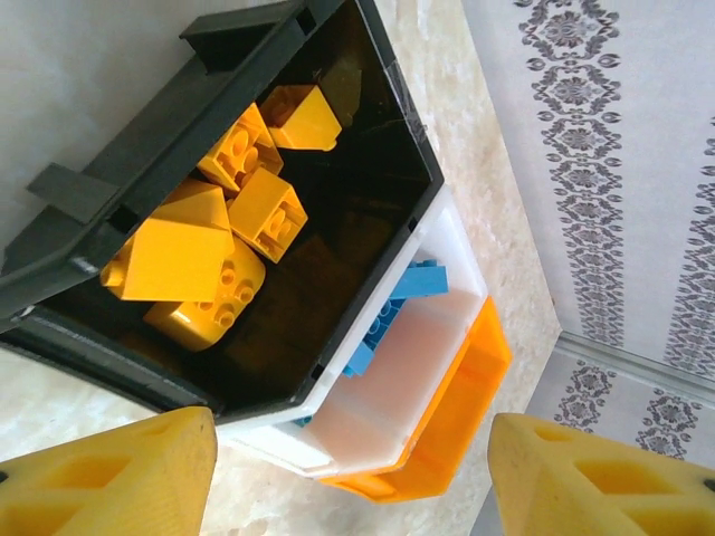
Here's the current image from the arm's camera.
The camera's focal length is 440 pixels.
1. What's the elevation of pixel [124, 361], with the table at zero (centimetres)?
It's 4.5 cm up.
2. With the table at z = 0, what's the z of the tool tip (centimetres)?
The tips are 15.7 cm up.
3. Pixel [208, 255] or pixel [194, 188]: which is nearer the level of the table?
It's pixel [194, 188].
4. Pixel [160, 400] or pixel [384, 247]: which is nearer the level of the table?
Pixel [160, 400] is lower.
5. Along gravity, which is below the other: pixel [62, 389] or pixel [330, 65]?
Pixel [62, 389] is lower.
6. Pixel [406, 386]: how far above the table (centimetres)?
It's 6.2 cm up.
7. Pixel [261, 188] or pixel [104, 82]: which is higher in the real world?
Pixel [261, 188] is higher.
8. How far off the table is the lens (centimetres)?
The camera is at 20.6 cm.
